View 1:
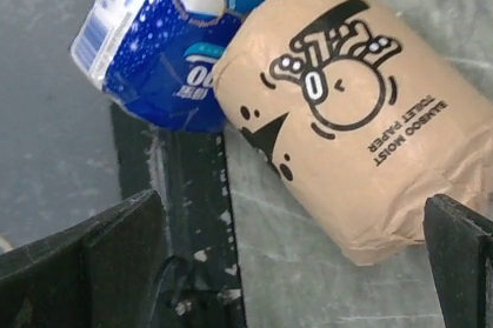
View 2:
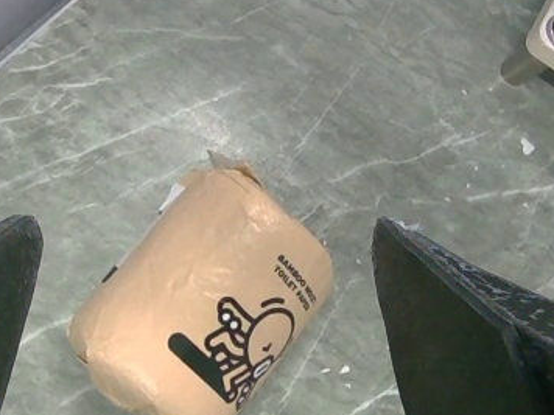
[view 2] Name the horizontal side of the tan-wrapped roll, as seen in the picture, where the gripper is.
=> right
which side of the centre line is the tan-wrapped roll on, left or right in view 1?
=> right
